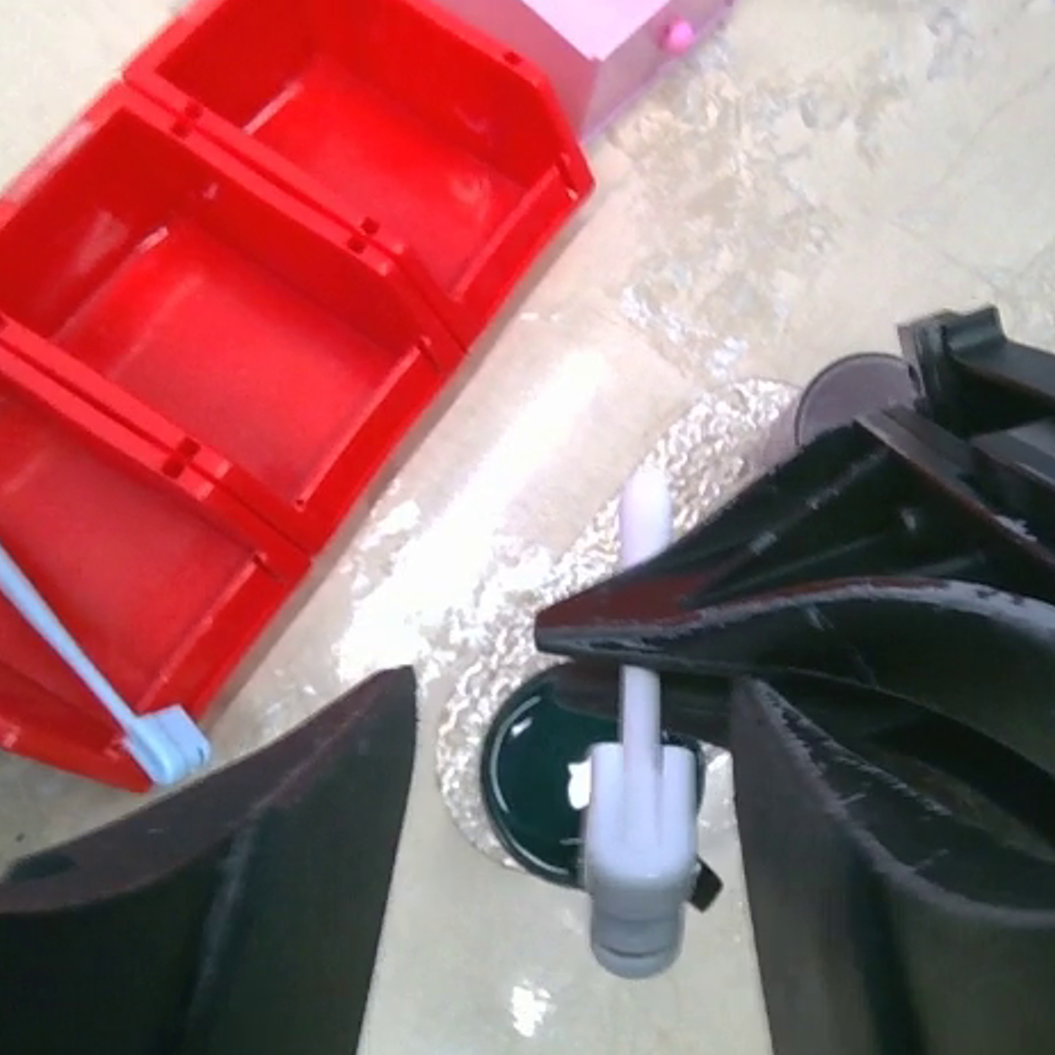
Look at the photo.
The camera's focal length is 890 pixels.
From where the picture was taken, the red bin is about 43.5 centimeters away.
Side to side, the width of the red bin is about 11.8 centimeters.
